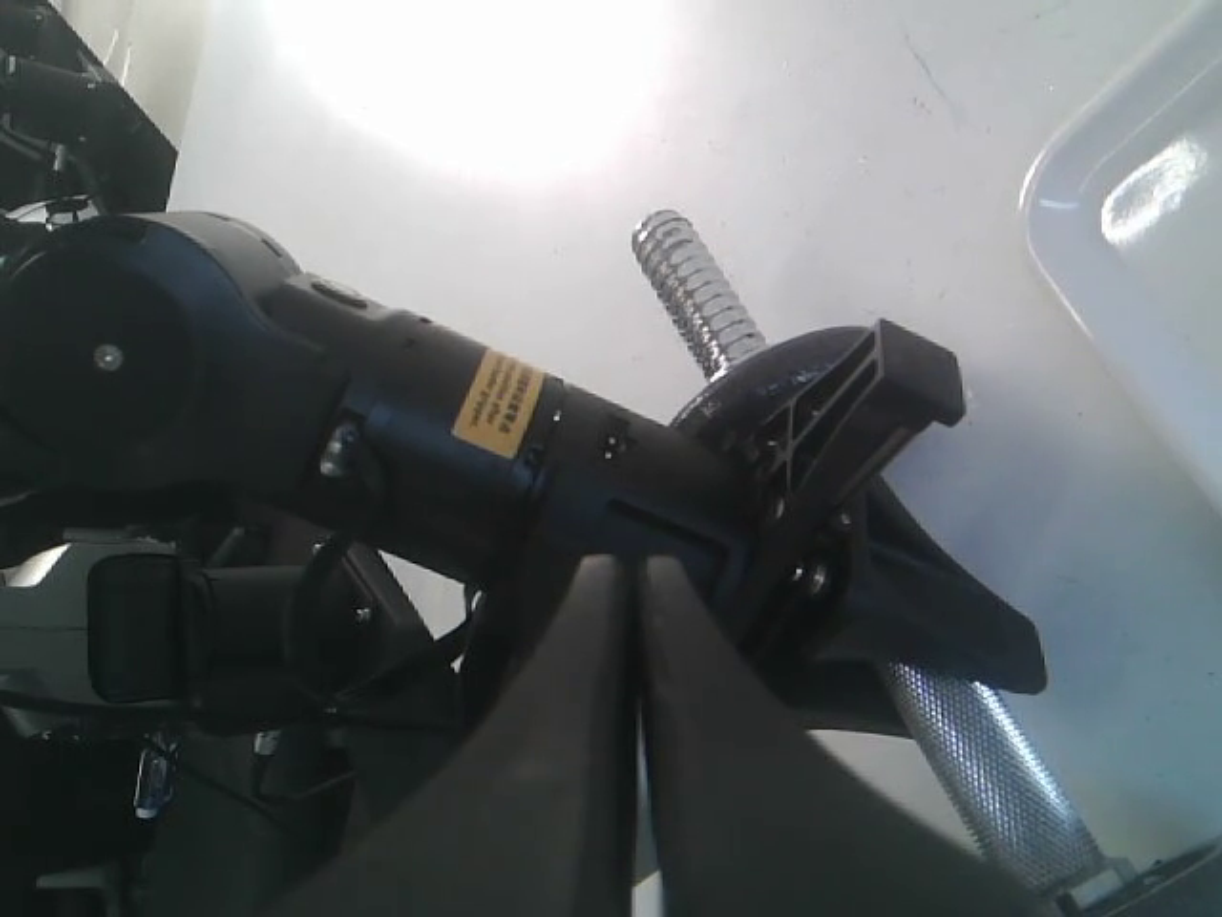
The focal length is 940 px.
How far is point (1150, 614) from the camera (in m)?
0.264
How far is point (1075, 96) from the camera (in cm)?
29.7
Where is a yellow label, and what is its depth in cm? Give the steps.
Position in the image: (495, 402)
Endpoints: (469, 391), (530, 417)
Apparent span = √((530 - 469)² + (417 - 391)²) = 66 px
True span ≈ 1.5 cm
Distance = focal length × true span / apparent span = 940 × 1.5 / 66 = 21.4 cm
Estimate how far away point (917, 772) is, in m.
0.304
